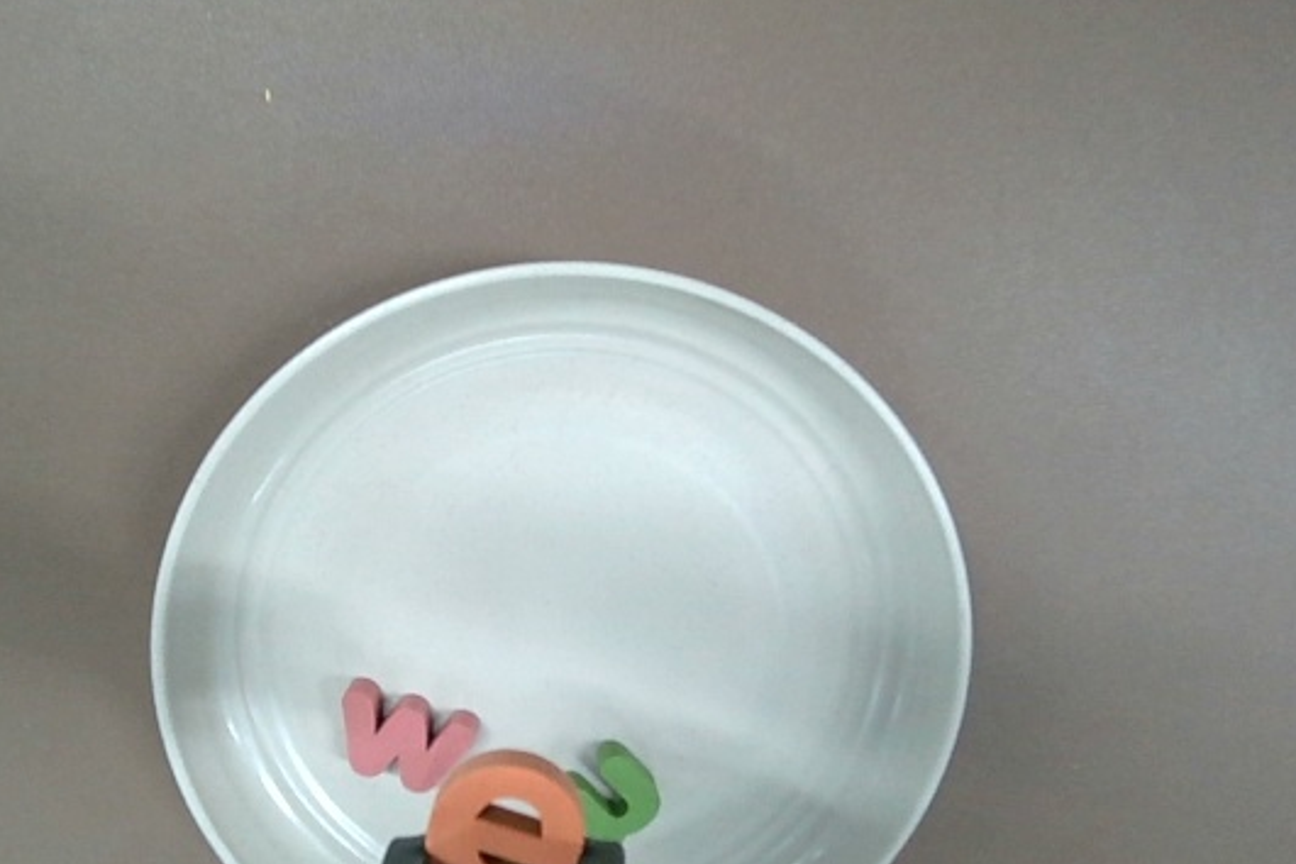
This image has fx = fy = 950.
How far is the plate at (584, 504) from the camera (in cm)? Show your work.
True size ~ 19.5 cm
Opposite edges: (161, 564), (968, 658)
Size in pixels = sqrt((968 - 161)**2 + (658 - 564)**2) = 812 px
Depth = focal length * true size / size in pixels = 950 * 19.5 / 812 = 22.8 cm
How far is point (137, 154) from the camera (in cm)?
21.7
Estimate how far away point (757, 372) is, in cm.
22.2
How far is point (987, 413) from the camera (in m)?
0.242
